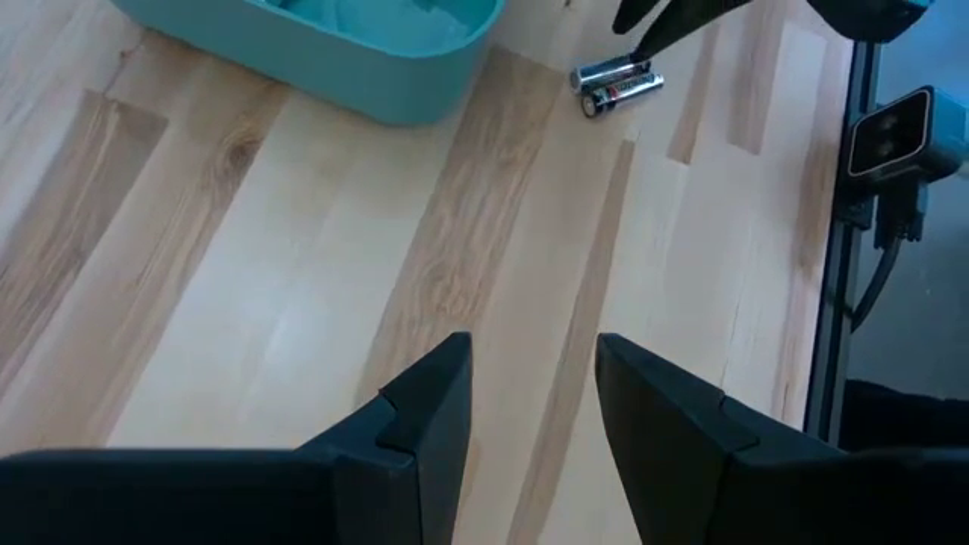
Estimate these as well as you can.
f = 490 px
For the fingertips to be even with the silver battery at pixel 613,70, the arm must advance 8.2 in.
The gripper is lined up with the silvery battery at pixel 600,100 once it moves 2.1 in right and 2.2 in up.
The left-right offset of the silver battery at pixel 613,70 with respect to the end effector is 2.4 in right.
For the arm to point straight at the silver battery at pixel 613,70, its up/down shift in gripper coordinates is 2.9 in up.
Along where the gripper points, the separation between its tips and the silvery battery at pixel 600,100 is 7.8 in.
